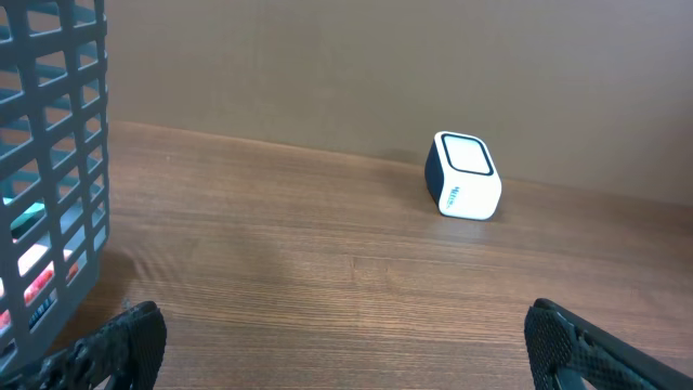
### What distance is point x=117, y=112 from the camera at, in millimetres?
557 millimetres, roughly.

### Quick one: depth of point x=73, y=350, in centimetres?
Looks like 6.6 centimetres.

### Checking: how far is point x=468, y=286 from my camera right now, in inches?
I'd say 15.0 inches.

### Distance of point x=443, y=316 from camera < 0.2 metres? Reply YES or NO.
NO

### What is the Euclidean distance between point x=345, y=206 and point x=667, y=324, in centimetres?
approx 39.3 centimetres

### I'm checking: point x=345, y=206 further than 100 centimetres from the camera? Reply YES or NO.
NO

